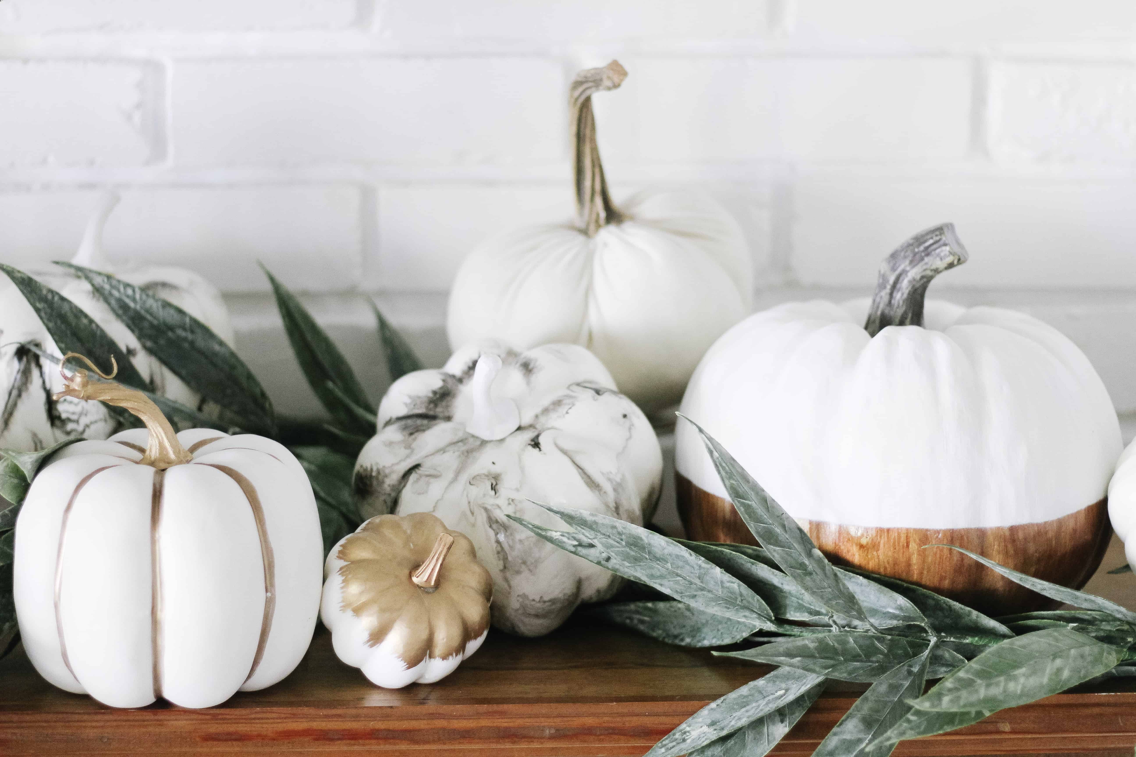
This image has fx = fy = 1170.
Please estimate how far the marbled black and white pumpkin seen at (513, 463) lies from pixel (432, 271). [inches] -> 9.2 in
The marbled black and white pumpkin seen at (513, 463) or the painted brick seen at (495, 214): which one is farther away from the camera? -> The painted brick
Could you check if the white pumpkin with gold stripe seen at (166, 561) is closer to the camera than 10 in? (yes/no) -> No
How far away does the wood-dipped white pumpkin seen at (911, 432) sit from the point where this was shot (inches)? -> 18.3 in
